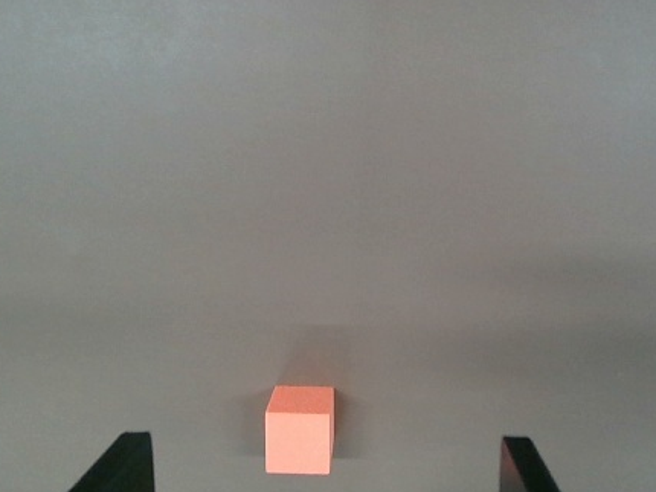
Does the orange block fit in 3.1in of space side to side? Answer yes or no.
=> yes
